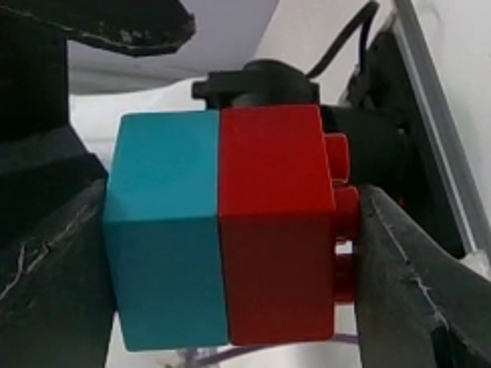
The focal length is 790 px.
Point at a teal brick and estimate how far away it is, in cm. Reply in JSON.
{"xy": [166, 230], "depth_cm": 12.7}
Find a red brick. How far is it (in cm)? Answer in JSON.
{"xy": [282, 222], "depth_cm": 12.7}
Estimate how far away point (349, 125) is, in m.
0.534
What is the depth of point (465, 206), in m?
0.494
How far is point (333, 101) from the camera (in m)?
0.700
